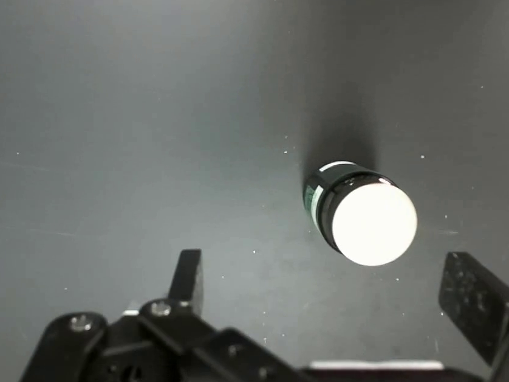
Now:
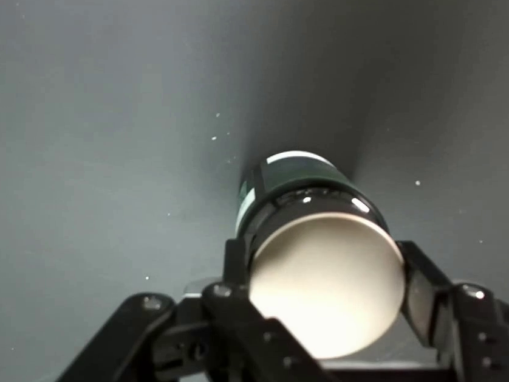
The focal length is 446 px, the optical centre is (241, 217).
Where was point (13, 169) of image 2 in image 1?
[160, 194]
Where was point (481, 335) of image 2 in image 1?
on the gripper
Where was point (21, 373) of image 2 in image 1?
hidden
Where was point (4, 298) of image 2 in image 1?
[161, 282]
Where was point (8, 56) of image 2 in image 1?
[151, 124]
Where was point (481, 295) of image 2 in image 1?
on the gripper
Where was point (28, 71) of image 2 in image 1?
[164, 130]
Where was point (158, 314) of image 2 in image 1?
on the gripper
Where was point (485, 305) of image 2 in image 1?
on the gripper
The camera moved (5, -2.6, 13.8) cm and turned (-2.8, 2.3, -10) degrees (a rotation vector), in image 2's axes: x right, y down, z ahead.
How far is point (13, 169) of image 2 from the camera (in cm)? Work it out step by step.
Same point in image 1: (160, 194)
Lens distortion: small
Without the rotation = (160, 194) rotated by (2.8, -2.3, 10) degrees = (148, 156)
Parallax in x = 148 - 13 = 135 px
Pixels from centre = 148 - 241 = -93 px
Depth = (focal length * move right - pixels from centre * move ahead) / parallax = (446 * 5 - (-93) * 13.8) / 135 = (2230 - (-1283.4)) / 135 = 3513.4 / 135 = 26.0 cm
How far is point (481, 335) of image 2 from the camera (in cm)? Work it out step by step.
Same point in image 1: it moves with the camera, so can't triangulate
Depth: about 9.8 cm
